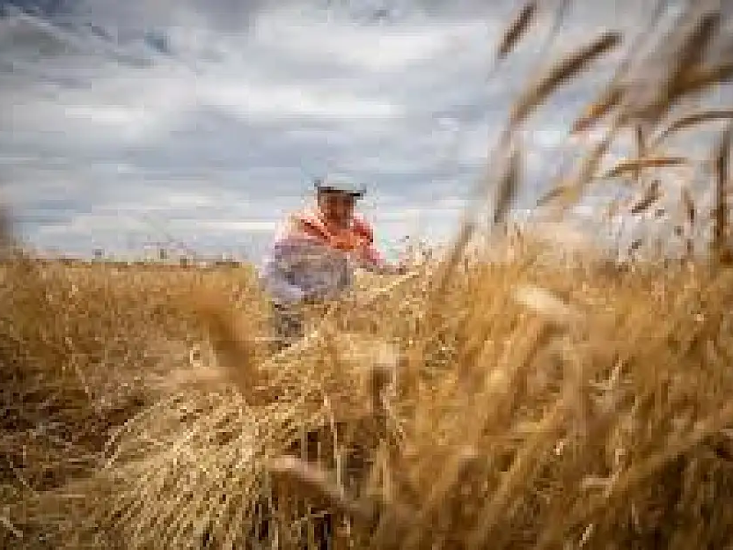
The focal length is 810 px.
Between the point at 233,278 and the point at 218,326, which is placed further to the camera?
the point at 233,278

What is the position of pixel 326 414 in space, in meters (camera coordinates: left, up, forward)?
(0.12, -0.43, 2.50)

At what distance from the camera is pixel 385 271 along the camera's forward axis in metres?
3.85

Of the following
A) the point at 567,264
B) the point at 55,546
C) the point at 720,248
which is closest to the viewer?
the point at 720,248

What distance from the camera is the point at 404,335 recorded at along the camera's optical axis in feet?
9.03

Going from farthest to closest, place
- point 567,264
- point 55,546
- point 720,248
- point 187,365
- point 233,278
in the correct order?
1. point 233,278
2. point 187,365
3. point 55,546
4. point 567,264
5. point 720,248

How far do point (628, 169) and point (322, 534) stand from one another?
5.07ft

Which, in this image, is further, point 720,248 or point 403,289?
point 403,289

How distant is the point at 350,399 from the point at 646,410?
1200 mm

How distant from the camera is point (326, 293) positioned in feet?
13.3

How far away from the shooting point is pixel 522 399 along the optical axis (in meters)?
1.24

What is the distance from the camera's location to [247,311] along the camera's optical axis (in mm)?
4541

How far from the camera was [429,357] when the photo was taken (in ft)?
8.79

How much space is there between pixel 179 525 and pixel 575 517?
4.96ft

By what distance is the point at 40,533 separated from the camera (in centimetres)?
282

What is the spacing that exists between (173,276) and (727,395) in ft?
15.4

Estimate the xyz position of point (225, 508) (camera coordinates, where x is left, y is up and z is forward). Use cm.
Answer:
(41, -67, 235)

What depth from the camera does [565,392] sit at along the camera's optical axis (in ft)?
4.07

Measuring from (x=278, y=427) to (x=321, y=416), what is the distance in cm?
15

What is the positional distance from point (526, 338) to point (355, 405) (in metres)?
1.39

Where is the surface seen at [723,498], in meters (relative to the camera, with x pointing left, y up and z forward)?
(-0.60, -0.38, 1.36)

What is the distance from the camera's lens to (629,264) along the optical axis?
198 cm

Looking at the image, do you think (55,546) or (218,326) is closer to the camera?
(218,326)
